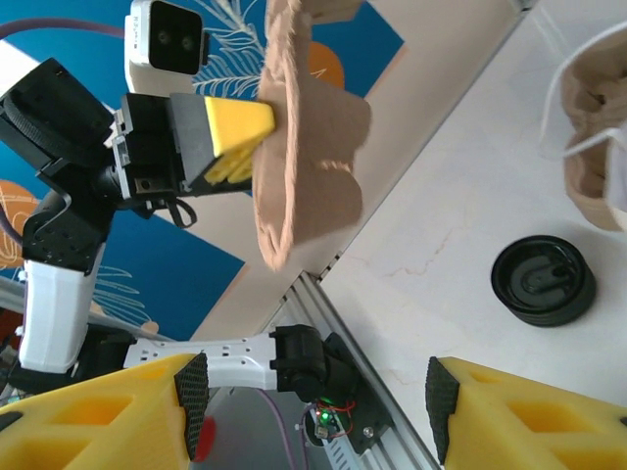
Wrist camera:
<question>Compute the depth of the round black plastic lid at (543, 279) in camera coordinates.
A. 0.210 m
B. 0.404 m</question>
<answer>B</answer>
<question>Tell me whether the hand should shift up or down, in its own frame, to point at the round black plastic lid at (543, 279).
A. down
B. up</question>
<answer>A</answer>
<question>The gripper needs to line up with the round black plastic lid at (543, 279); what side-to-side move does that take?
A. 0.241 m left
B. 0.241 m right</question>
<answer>B</answer>
